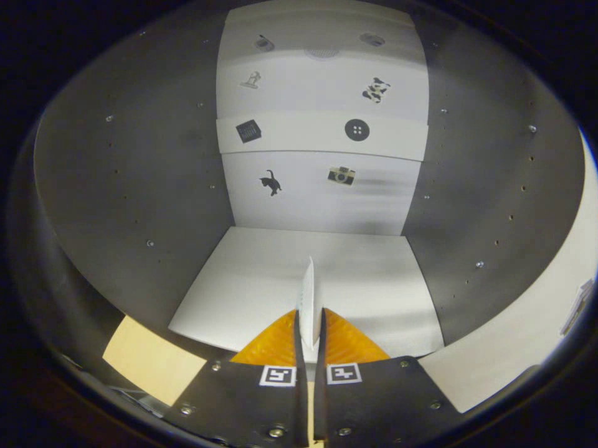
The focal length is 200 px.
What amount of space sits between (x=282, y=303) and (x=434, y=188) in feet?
0.908

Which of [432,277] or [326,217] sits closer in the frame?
[432,277]

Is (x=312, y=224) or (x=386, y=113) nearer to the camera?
(x=386, y=113)

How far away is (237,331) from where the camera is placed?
0.636 ft

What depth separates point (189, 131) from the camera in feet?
0.758

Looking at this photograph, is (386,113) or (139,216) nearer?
(139,216)

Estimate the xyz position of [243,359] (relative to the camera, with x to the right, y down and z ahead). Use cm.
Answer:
(-2.8, 7.3, 7.3)

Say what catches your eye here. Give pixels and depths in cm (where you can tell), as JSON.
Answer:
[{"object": "back wall", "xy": [321, 199], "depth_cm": 35.8}, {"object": "thin white card", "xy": [307, 298]}, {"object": "cabinet", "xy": [125, 186]}, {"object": "bright white panel", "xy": [530, 330]}, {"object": "cat", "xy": [270, 182], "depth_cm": 35.3}]

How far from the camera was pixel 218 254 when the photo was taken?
314 mm

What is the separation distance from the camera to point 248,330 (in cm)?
19.7

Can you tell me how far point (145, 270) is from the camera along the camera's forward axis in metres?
0.173

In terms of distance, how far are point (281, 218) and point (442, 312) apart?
12.82 inches

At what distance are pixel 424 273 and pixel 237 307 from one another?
0.874 ft

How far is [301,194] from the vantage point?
1.178ft

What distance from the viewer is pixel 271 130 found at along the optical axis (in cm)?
30.0

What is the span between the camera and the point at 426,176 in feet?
0.886

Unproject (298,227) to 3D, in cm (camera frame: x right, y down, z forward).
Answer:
(-0.1, 0.8, 39.6)

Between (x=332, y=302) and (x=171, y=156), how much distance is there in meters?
0.292
